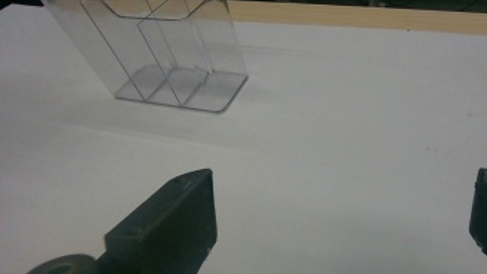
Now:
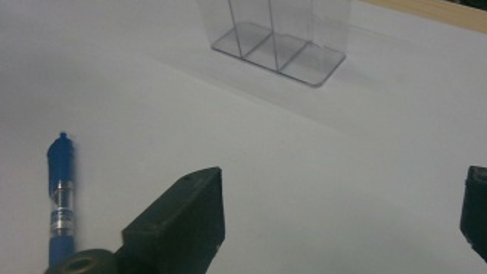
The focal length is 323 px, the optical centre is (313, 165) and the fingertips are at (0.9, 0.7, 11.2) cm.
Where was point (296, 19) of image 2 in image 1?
[188, 53]
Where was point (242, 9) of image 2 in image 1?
[129, 55]
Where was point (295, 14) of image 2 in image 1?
[184, 47]
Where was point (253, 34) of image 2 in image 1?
[156, 76]
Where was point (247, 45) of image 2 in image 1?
[150, 87]
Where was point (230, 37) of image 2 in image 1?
[130, 84]
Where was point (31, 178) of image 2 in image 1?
out of view
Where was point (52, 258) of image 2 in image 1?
out of view
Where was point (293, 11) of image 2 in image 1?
[180, 44]
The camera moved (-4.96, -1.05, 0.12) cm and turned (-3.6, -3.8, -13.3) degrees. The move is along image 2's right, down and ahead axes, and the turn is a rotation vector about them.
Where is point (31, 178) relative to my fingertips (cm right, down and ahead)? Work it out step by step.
In image 1: out of view, so can't triangulate
Estimated depth ≈ 22.8 cm
Right of the camera ≈ -20.1 cm
Down from the camera ≈ 0.9 cm
From the fingertips = (right, down, depth) - fingertips = (-20.1, 0.9, 22.8) - (0.9, 0.7, 11.2) = (-21.0, 0.2, 11.6) cm
If I closed now, would that point be between the fingertips? no
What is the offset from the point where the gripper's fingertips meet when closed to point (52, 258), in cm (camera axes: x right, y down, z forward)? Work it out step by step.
In image 1: out of view, so can't triangulate
Estimated depth ≈ 18.4 cm
Right of the camera ≈ -15.0 cm
Down from the camera ≈ 5.4 cm
From the fingertips = (right, down, depth) - fingertips = (-15.0, 5.4, 18.4) - (0.9, 0.7, 11.2) = (-15.9, 4.7, 7.2) cm
If I closed now, would that point be between the fingertips? no
